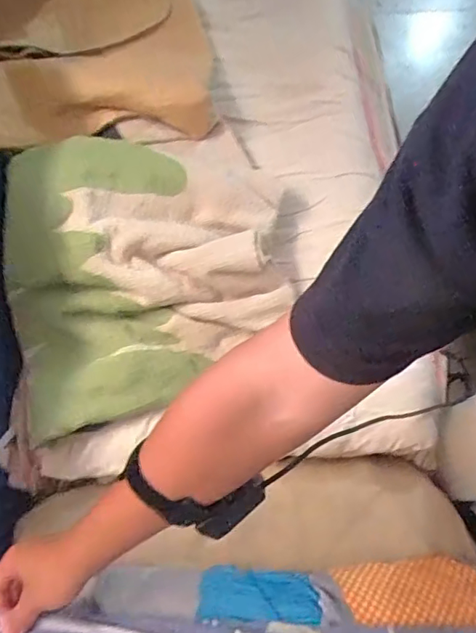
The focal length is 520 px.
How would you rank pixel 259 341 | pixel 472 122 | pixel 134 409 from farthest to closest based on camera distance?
pixel 134 409
pixel 259 341
pixel 472 122

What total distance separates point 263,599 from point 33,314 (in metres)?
0.479

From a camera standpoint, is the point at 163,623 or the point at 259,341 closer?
the point at 259,341

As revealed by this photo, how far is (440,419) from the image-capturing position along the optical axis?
652 mm

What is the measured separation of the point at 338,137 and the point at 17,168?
19.94 inches

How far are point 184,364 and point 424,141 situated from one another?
0.486m

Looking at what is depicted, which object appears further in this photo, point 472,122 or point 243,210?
point 243,210

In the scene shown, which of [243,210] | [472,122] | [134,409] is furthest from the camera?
[243,210]

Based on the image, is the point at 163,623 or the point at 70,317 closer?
the point at 163,623

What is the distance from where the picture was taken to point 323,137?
0.875m

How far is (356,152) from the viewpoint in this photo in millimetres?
849

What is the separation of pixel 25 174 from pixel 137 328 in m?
0.298

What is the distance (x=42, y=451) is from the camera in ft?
2.182

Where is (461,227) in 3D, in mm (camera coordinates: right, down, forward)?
(103, -41, 243)

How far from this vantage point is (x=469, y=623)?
509 mm

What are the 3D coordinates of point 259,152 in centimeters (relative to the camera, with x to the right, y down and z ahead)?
(3.4, -26.8, 85.7)

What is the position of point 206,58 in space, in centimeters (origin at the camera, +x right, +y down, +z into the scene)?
(-5.6, -45.0, 92.0)

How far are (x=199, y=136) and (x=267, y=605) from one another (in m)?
0.673

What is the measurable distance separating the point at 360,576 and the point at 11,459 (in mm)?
472

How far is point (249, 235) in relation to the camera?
711 mm

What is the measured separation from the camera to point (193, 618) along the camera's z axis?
49.9 centimetres

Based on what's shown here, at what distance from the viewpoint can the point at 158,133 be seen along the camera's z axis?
81.2cm

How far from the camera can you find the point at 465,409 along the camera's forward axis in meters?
0.581
